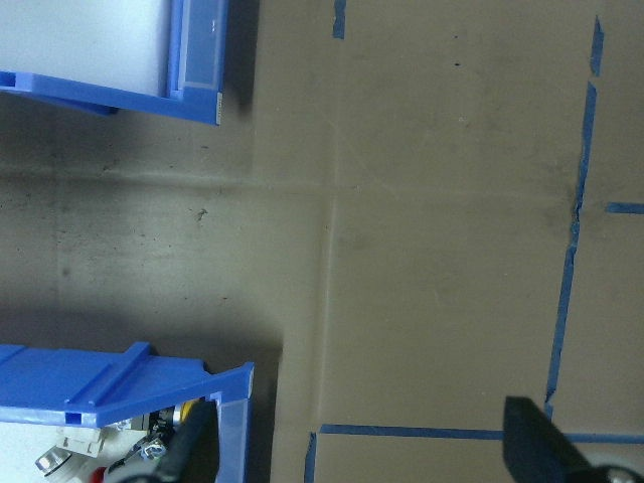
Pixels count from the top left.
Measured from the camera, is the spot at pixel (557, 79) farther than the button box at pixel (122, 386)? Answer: Yes
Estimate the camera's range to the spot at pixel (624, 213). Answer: 43.9 centimeters
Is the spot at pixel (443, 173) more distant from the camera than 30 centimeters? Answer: Yes
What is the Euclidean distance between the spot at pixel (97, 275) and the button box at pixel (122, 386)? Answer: 11.9 centimeters
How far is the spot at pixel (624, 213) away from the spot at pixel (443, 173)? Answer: 17.9 centimeters
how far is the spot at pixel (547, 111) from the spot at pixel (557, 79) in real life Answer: 2.8 centimeters
